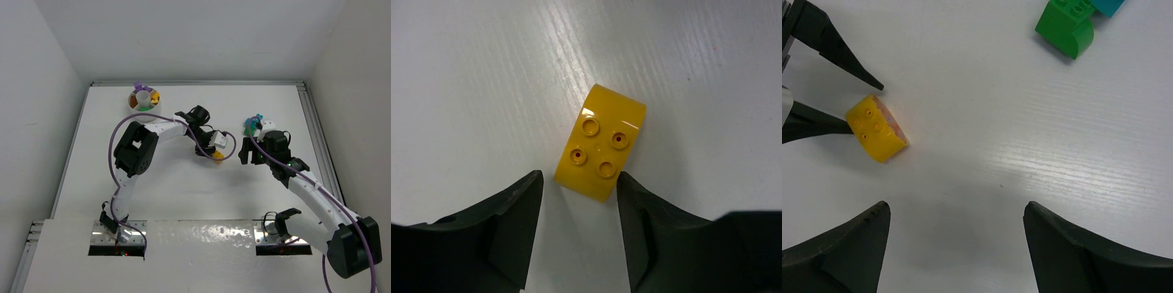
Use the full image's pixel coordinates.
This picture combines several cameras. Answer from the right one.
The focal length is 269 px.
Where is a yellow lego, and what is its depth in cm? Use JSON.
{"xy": [877, 129], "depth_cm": 24.7}
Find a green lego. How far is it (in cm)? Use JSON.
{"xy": [1066, 26], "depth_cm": 22.5}
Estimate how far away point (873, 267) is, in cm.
11.8
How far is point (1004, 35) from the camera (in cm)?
26.4
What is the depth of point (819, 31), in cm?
16.5
